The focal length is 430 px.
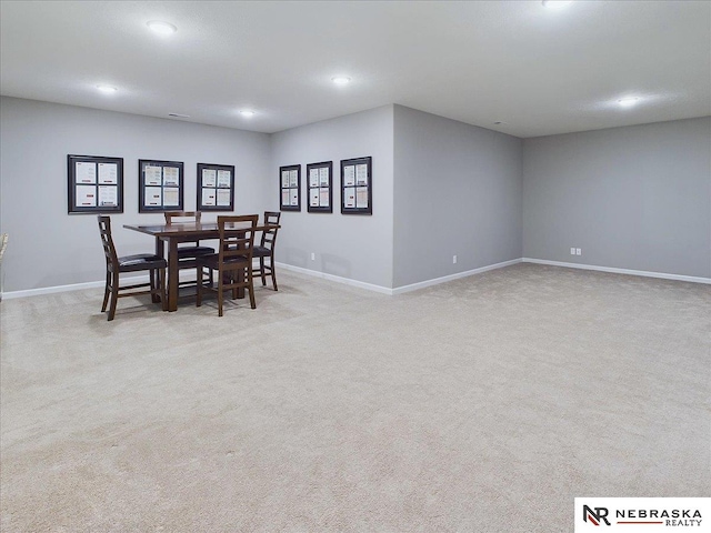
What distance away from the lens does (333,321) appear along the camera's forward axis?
13.8 feet

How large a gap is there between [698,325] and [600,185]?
12.1 feet

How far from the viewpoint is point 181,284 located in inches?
211

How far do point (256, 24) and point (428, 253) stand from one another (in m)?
3.78

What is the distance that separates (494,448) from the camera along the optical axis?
2.04m

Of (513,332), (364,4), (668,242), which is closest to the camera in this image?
(364,4)

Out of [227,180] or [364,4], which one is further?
[227,180]

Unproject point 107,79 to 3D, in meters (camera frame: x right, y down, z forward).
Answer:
(-2.50, -1.89, 4.31)

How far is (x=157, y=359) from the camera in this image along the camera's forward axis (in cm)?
316

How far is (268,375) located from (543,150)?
6.93m

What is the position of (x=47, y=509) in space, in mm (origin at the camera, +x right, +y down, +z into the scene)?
(-1163, 915, 1612)

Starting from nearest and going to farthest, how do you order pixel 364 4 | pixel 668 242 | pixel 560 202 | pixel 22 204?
1. pixel 364 4
2. pixel 22 204
3. pixel 668 242
4. pixel 560 202

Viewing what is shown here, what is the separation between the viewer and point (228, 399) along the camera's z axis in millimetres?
2529

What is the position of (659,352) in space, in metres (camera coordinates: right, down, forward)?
(2.36, 0.67, 3.33)

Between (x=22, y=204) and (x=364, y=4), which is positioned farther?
(x=22, y=204)

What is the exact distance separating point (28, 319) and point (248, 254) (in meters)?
2.20

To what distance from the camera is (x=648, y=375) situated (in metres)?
2.88

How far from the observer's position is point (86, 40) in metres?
3.32

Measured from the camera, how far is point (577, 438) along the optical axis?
2129 millimetres

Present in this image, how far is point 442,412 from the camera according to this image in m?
2.38

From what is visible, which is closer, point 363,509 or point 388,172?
point 363,509

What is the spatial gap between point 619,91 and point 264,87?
3859mm

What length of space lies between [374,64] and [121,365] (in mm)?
3213
